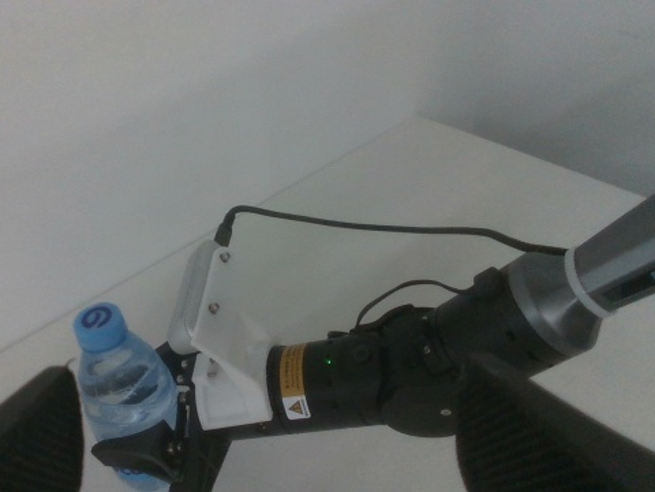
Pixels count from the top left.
Horizontally speaking, is the bottle near column 126, row 390 right of the tool tip? (yes/no)
=> no
What is the remaining forward travel for the fingers to reach the bottle near column 126, row 390? Roughly is fine. Don't use digits.
=> twenty-three centimetres
